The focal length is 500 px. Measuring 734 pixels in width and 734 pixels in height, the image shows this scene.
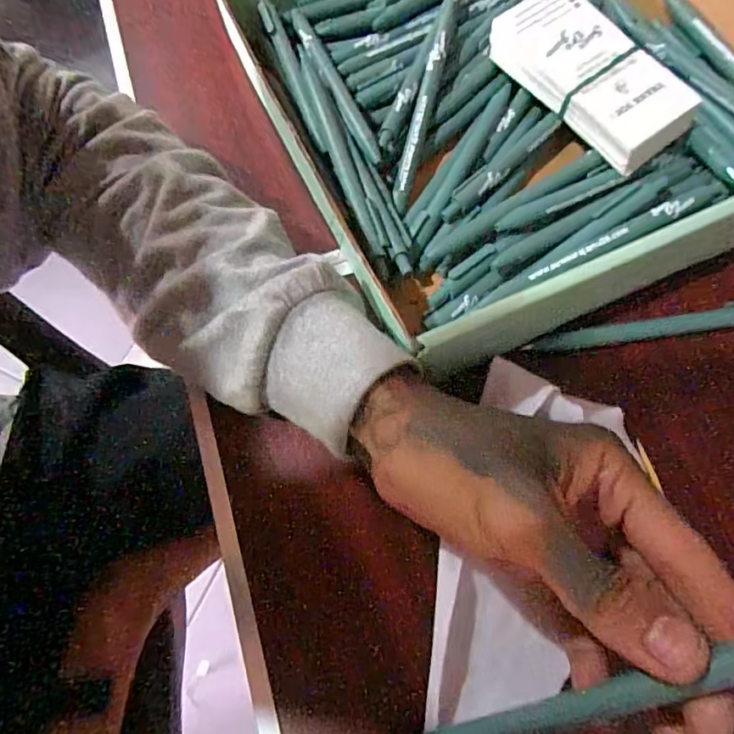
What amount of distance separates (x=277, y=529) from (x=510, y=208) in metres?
0.203

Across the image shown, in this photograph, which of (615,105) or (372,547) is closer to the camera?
(372,547)

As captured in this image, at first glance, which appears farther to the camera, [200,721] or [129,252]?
[200,721]

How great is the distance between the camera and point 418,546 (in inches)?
8.87

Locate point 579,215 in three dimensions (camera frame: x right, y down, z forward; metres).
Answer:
(0.113, -0.079, 0.262)

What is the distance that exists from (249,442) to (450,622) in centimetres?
12.2

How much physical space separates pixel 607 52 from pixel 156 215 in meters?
0.252

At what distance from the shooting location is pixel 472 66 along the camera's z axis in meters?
0.299

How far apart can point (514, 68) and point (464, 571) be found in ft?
0.903

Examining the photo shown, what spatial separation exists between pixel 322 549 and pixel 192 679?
76.1cm

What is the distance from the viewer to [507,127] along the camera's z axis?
29.4cm

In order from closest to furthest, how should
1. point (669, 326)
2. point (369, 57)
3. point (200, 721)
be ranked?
point (669, 326)
point (369, 57)
point (200, 721)

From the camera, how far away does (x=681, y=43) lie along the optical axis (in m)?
0.289

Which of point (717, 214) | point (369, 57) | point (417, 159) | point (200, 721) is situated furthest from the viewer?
point (200, 721)

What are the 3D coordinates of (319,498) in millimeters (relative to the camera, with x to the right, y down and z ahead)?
(-22, 63, 235)

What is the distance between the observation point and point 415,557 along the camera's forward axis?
22.5 cm

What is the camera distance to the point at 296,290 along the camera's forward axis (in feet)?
0.709

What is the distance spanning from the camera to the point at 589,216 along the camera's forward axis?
0.856 feet

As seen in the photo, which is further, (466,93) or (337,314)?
(466,93)

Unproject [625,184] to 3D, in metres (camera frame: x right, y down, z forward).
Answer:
(0.139, -0.097, 0.264)

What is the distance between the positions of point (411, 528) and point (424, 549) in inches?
0.43

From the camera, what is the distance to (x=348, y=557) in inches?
9.10

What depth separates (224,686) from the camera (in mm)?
827
